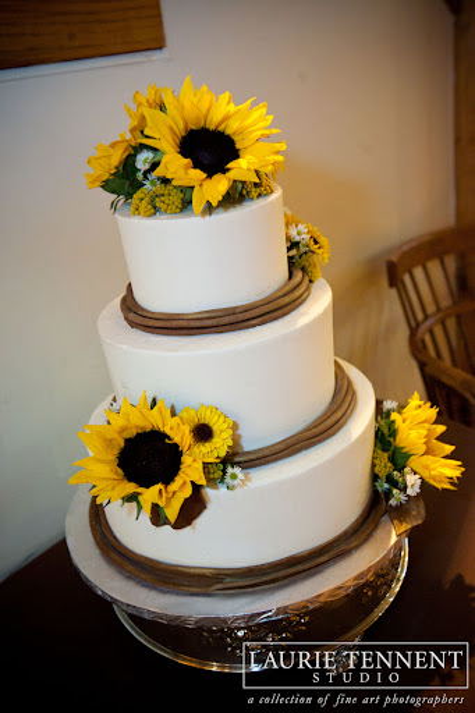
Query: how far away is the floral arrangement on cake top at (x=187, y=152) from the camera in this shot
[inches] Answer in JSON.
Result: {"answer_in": 31.9}
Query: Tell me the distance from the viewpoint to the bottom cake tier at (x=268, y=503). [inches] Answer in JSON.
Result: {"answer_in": 34.1}
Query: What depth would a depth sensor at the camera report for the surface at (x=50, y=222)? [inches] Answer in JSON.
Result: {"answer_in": 40.7}
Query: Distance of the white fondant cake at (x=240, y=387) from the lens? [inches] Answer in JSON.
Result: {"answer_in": 33.6}
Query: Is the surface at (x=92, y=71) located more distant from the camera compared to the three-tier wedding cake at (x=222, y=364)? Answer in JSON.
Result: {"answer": true}
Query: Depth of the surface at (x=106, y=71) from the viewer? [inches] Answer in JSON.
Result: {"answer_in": 40.9}
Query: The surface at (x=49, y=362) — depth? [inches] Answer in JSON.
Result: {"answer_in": 42.3}
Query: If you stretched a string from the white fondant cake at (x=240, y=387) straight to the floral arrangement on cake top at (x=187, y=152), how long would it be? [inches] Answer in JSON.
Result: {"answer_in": 8.5}
